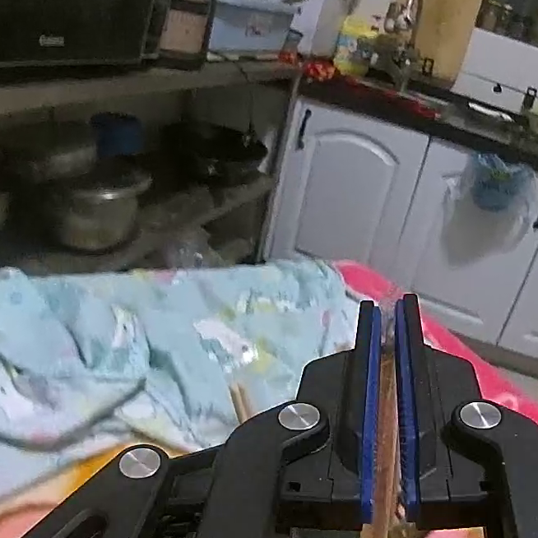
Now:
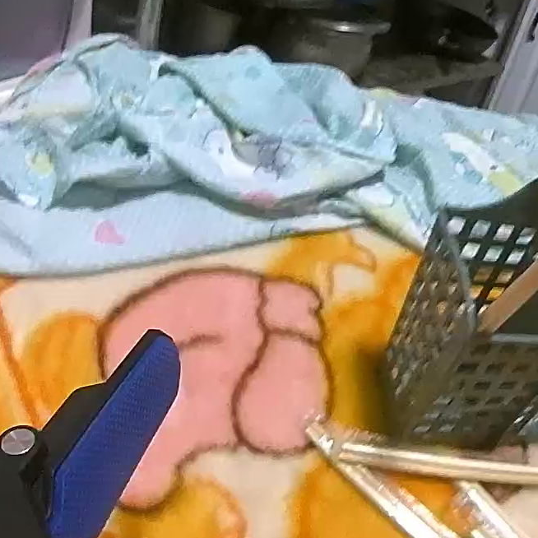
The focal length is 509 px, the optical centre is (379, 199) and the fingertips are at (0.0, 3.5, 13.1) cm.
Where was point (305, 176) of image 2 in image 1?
[74, 409]
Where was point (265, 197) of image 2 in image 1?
[45, 435]
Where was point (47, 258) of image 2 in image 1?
out of view
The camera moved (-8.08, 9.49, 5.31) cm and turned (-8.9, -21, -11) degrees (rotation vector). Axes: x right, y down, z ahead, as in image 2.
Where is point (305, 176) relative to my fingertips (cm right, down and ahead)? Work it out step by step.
Same point in image 1: (74, 409)
Lens distortion: too large to triangulate
Depth ≈ 38.9 cm
Right of the camera = (x − centre x) × depth / focal length = (305 − 379) × 38.9 / 509 = -5.7 cm
Down from the camera = (y − centre y) × depth / focal length = (176 − 199) × 38.9 / 509 = -1.8 cm
From the fingertips = (right, down, depth) − fingertips = (-5.7, -1.8, 38.9) − (0.0, 3.5, 13.1) = (-5.7, -5.3, 25.8) cm
Would closing now pinch that exact spot? no
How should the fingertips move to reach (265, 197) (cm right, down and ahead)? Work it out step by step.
Same point in image 1: (45, 435)
Lens distortion: too large to triangulate
Depth ≈ 37.0 cm
Right of the camera = (x − centre x) × depth / focal length = (265 − 379) × 37.0 / 509 = -8.3 cm
Down from the camera = (y − centre y) × depth / focal length = (197 − 199) × 37.0 / 509 = -0.1 cm
From the fingertips = (right, down, depth) − fingertips = (-8.3, -0.1, 37.0) − (0.0, 3.5, 13.1) = (-8.3, -3.6, 23.9) cm
Would closing now pinch that exact spot? no
